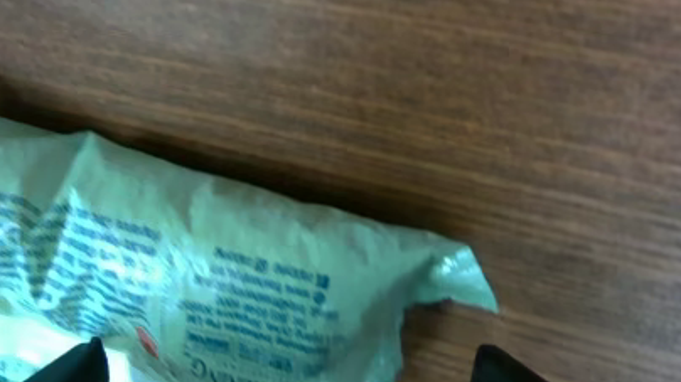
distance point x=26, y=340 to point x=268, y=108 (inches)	2.5
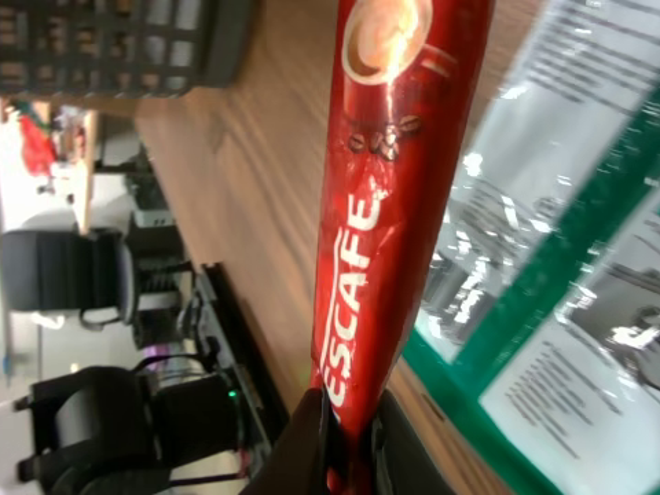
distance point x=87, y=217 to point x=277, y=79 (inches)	77.3
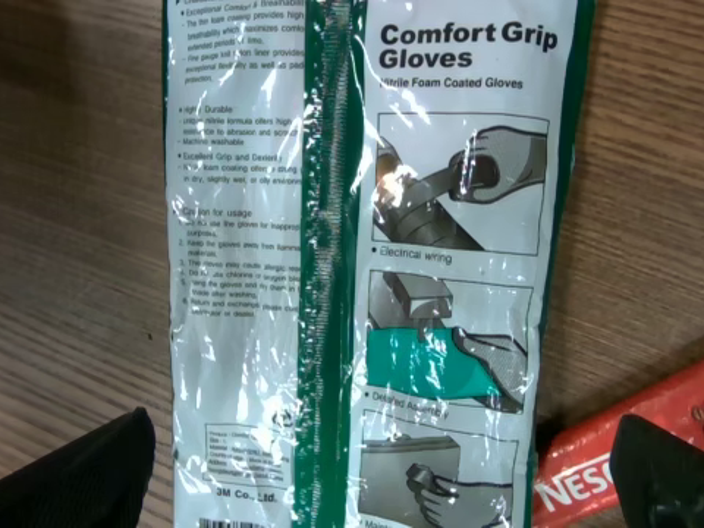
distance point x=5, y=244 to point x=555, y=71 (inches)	8.9
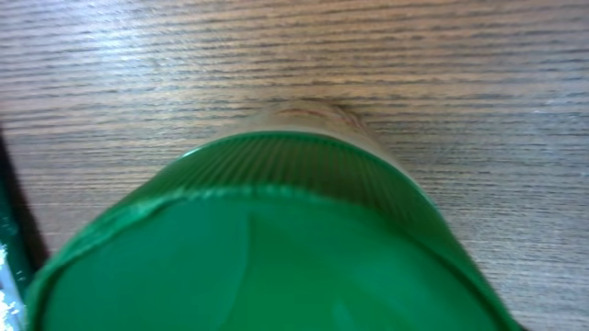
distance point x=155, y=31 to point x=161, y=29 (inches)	0.1
